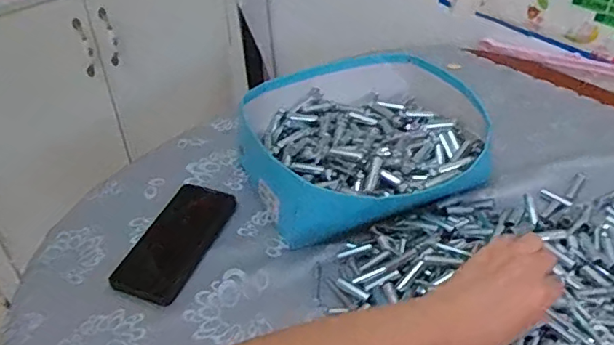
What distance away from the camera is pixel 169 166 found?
72.8 centimetres

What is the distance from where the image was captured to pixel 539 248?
1.548 feet

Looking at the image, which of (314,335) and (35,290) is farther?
(35,290)

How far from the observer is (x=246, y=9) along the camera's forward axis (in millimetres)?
1381

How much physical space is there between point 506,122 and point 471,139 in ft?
0.523

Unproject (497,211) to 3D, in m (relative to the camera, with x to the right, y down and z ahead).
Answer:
(0.220, 0.045, 0.634)

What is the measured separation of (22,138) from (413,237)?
1.178m

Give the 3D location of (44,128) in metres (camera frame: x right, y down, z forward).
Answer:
(-0.666, -0.112, 1.374)

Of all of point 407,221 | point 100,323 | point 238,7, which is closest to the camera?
point 100,323

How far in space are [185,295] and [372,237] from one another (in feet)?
0.707

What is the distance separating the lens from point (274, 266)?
603 mm

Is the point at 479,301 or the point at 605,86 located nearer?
the point at 479,301

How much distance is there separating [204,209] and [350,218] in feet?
0.605

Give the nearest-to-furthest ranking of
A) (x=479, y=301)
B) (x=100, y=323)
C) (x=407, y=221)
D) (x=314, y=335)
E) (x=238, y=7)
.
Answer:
(x=314, y=335) < (x=479, y=301) < (x=100, y=323) < (x=407, y=221) < (x=238, y=7)

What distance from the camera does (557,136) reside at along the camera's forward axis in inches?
30.46

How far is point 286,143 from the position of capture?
0.670m

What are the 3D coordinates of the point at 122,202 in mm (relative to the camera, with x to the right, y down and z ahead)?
(-230, 37, 679)

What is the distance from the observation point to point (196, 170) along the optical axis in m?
0.724

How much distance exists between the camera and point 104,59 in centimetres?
126.1

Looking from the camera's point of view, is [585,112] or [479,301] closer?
[479,301]

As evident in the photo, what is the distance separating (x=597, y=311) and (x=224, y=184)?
0.441 metres

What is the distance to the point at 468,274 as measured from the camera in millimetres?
454

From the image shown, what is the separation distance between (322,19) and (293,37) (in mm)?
92
